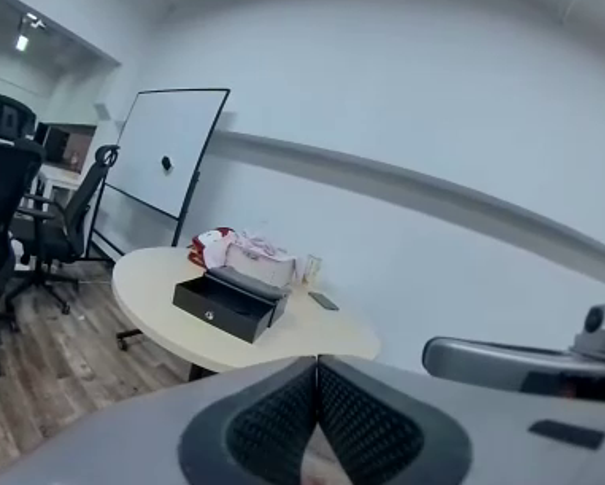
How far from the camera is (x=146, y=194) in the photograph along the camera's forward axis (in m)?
1.512

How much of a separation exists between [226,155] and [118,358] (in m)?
1.458

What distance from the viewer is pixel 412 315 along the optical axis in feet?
3.617

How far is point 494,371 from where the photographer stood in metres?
0.099

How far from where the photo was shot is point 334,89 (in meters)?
1.225

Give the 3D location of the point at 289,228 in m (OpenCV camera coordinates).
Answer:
(-0.074, -0.083, 1.389)

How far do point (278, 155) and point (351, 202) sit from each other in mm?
570

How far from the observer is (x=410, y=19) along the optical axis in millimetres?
1061

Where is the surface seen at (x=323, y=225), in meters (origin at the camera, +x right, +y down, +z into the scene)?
(0.114, -0.096, 1.311)

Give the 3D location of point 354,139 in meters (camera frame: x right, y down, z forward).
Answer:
(0.271, -0.538, 1.165)

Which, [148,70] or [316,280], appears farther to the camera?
[148,70]

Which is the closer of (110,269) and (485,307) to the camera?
(485,307)

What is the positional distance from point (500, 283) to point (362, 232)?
0.741 m

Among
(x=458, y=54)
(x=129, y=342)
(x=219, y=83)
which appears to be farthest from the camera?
(x=219, y=83)

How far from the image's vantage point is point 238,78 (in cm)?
149.5

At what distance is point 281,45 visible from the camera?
54.67 inches

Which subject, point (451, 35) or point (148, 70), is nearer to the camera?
point (451, 35)

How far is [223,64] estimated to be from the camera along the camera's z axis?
5.172 feet

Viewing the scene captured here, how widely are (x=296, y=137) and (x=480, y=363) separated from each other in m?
1.364

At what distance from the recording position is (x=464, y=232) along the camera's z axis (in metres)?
1.026

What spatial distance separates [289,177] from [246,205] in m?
0.340

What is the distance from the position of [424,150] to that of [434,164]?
0.086 metres

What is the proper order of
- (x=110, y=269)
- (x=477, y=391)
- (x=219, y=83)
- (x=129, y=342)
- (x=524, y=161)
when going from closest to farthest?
(x=477, y=391) < (x=524, y=161) < (x=129, y=342) < (x=219, y=83) < (x=110, y=269)
